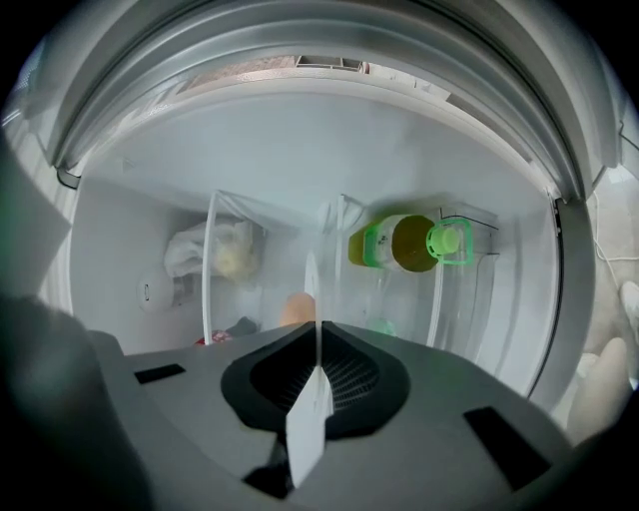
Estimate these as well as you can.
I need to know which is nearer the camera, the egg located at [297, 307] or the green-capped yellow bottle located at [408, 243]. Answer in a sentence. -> When the egg located at [297, 307] and the green-capped yellow bottle located at [408, 243] are compared by distance to the camera, the closer is the egg.
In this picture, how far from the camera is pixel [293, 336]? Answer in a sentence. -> The camera is separated from pixel [293, 336] by 8.5 centimetres.
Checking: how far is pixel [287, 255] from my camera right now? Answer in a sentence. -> Relative to the camera, pixel [287, 255] sits at a depth of 48.3 centimetres.
